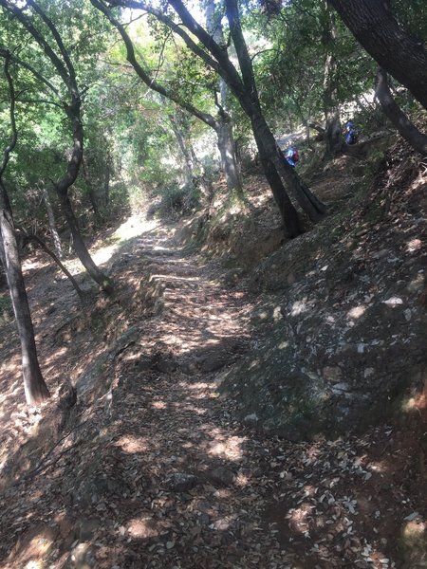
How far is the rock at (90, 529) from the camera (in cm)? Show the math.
Edge pixels: (89, 518), (89, 540)
Actual span ≈ 19.8 cm
Apparent span = 540 - 518 = 22 px
Focal length ≈ 420 px
Distance = focal length * actual span / apparent span = 420 * 19.8 / 22 = 378.0 cm
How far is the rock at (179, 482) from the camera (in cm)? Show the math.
Edge pixels: (165, 482), (197, 482)
Actual span ≈ 32.3 cm
Apparent span = 197 - 165 = 32 px
Distance = focal length * actual span / apparent span = 420 * 32.3 / 32 = 423.9 cm
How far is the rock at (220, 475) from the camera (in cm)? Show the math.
Edge pixels: (209, 476), (235, 476)
Actual span ≈ 26.2 cm
Apparent span = 235 - 209 = 26 px
Distance = focal length * actual span / apparent span = 420 * 26.2 / 26 = 423.2 cm
